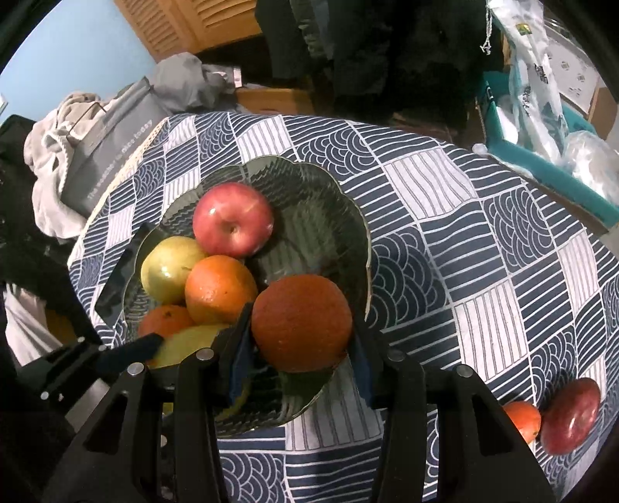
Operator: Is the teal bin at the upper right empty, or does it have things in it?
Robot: It has things in it
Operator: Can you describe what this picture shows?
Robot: A black gripper holds a round orange fruit over a dark green dish of fruit on a table with a navy and white patterned cloth, with clothes and a teal bin in the background.
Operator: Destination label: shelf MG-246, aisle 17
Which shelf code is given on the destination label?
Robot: The shelf code is MG-246.
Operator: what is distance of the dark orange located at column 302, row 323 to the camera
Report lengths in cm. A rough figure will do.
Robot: 9 centimeters
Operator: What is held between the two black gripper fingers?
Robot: A round orange fruit
